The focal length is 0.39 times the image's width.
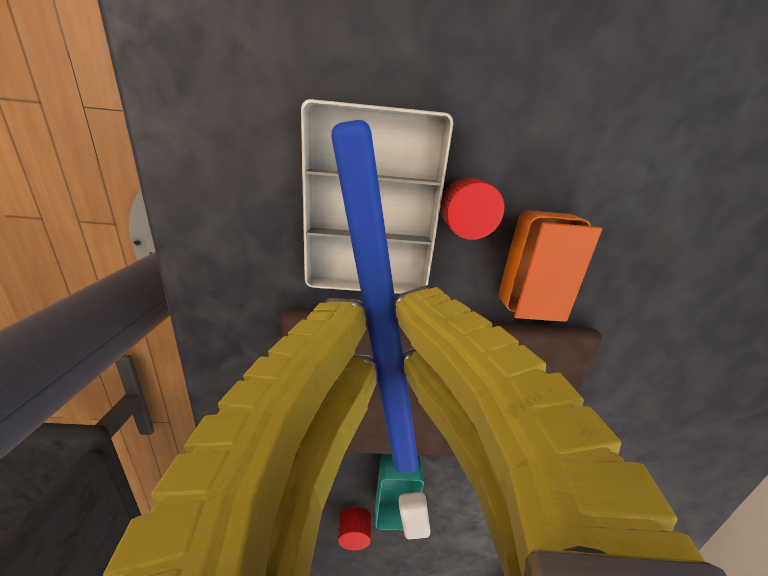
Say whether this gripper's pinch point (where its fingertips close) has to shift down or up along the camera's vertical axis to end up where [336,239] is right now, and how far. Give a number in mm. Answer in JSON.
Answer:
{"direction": "up", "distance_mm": 83}

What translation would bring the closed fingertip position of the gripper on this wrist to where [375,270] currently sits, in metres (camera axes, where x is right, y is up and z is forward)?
(-0.004, 0.031, -0.018)

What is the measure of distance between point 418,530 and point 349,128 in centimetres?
22.9

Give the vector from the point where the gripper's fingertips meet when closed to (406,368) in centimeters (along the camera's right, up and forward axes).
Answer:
(1.0, -1.3, -0.2)

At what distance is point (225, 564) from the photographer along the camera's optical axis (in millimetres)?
54

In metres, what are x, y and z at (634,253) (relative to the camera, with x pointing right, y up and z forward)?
(0.320, 0.044, 0.406)

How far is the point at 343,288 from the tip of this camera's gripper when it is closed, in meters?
0.250

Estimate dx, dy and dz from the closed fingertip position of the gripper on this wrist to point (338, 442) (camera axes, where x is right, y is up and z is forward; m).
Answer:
(-0.017, -0.032, -0.032)

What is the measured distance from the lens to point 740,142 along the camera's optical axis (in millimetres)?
352

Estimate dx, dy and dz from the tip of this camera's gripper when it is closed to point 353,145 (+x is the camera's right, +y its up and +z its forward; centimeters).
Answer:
(-1.1, 7.2, -3.7)

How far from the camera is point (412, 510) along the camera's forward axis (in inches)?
7.54

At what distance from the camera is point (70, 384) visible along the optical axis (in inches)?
20.18

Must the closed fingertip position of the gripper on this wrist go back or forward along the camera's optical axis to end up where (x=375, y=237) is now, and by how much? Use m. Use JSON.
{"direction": "back", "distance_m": 0.024}

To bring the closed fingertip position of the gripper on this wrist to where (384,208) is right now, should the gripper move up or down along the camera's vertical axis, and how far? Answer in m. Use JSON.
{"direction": "up", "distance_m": 0.117}

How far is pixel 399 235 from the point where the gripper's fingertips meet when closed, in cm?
25.3

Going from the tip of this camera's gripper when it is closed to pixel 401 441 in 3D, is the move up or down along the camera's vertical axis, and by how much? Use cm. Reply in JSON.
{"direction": "down", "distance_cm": 5.8}

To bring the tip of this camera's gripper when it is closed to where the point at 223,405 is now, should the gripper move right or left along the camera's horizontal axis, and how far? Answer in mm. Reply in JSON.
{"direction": "left", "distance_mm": 45}

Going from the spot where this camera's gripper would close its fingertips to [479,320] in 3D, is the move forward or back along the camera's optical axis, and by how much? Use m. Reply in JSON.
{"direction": "back", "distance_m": 0.038}
